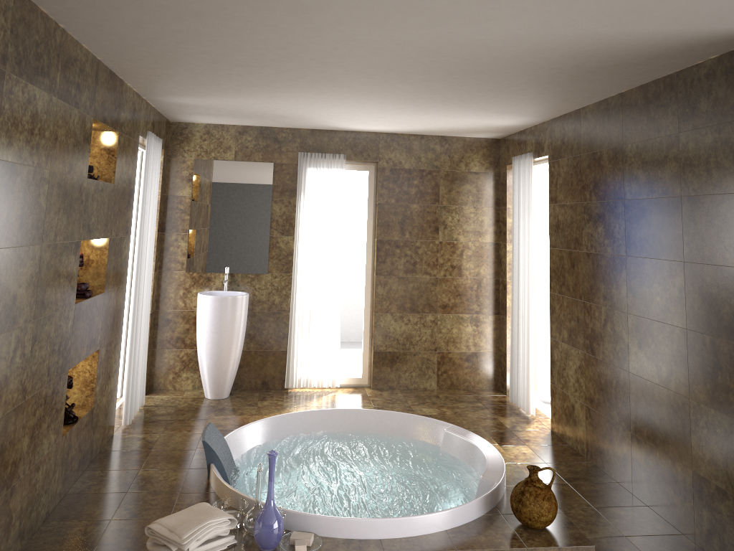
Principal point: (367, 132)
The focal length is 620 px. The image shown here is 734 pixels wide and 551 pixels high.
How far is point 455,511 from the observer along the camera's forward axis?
304cm

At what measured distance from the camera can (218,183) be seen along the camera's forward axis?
6022mm

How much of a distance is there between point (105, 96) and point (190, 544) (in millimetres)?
2505

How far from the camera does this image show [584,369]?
444 cm

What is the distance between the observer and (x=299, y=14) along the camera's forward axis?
2795mm

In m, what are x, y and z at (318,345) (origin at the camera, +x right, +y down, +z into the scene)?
(-0.46, 2.02, 5.90)

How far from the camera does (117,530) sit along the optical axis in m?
3.14

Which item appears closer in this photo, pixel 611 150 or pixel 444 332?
pixel 611 150

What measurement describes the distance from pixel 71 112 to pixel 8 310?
3.53 ft

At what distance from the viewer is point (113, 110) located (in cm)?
408

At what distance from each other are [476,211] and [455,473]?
2894mm

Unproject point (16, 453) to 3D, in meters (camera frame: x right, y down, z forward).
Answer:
(-1.59, 1.45, 2.81)

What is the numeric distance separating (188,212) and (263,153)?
91 cm

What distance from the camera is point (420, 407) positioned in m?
5.41

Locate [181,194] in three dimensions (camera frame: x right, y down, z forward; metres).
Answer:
(-1.79, 0.60, 5.97)

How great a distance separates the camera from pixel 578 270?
4613 millimetres

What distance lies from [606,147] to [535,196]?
192 cm

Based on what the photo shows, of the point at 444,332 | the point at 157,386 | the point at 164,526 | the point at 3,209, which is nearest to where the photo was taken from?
the point at 3,209

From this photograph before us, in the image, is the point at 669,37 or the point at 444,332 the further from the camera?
the point at 444,332

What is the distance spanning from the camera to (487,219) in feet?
20.8

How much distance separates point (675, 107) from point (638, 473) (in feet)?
7.24

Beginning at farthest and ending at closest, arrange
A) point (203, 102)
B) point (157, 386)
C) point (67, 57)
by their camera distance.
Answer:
point (157, 386) → point (203, 102) → point (67, 57)
